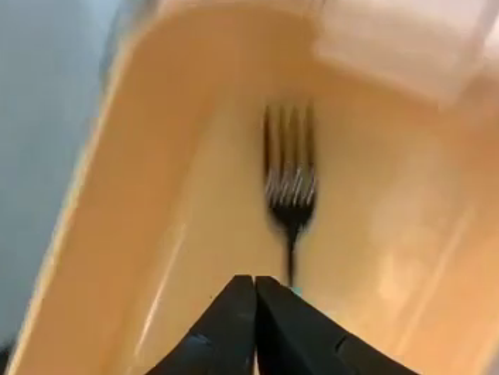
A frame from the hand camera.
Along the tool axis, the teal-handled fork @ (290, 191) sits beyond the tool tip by 9.7 cm.
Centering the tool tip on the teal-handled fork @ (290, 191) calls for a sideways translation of 2.3 cm to the right.
